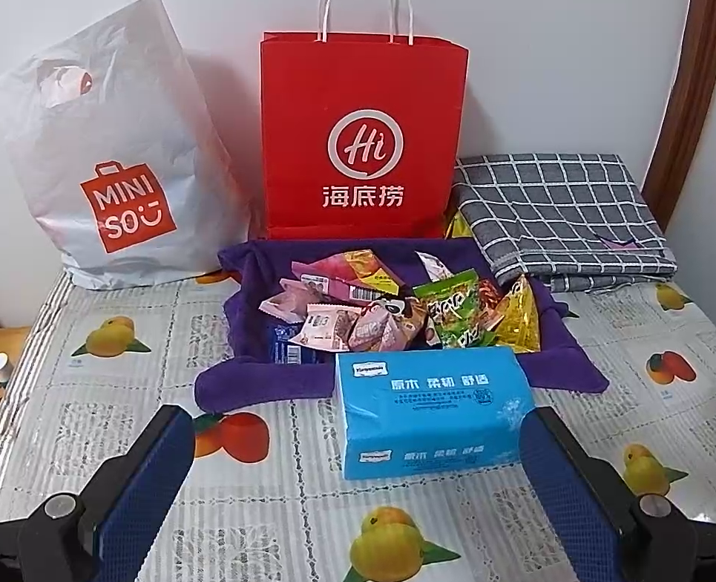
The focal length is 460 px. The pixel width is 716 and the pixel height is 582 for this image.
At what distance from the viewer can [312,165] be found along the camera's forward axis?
0.494m

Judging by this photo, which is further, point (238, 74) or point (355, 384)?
point (238, 74)

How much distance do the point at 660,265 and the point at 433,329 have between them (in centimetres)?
39.3

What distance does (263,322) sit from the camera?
442 millimetres

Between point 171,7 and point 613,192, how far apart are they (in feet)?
2.260

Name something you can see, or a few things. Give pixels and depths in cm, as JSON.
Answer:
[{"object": "white plastic bag", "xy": [113, 158], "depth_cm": 39.8}, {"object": "folded grey checked cloth", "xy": [558, 217], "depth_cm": 59.7}, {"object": "snacks", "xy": [402, 314], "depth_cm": 44.3}, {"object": "blue tissue pack", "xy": [432, 414], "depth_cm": 32.0}, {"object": "red paper bag", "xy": [365, 136], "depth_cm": 48.1}, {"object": "purple towel", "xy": [246, 381], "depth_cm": 37.5}]

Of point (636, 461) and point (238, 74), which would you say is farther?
point (238, 74)

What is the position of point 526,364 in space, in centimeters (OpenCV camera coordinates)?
(16.0, 7.0, 41.0)

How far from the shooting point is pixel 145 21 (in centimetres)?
33.2

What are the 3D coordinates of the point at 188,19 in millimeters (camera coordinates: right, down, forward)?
(-202, -322, 446)

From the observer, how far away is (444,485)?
0.335 m

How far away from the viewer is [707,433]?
14.30 inches

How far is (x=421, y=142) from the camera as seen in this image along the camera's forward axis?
0.497m

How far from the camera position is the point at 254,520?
30.0cm

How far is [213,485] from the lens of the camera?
319mm

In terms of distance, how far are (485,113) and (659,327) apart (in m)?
0.383

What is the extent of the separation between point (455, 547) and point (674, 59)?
2.635 ft

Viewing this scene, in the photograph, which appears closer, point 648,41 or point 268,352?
point 268,352
